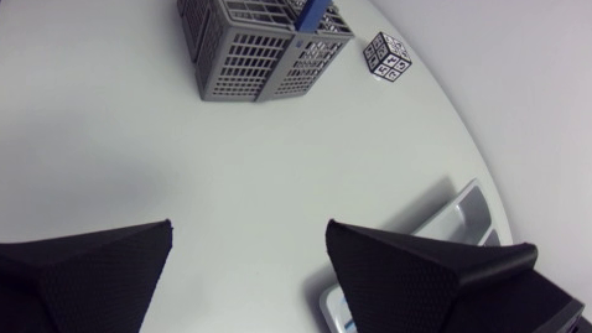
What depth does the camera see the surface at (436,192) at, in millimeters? That's 434 mm.
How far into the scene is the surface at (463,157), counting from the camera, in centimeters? I'd say 54.0 cm.
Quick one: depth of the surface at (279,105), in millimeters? Depth: 347 mm.
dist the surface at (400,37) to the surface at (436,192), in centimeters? About 44.3 cm apart.
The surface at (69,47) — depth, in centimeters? It's 24.1 cm away.
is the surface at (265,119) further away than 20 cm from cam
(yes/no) Yes
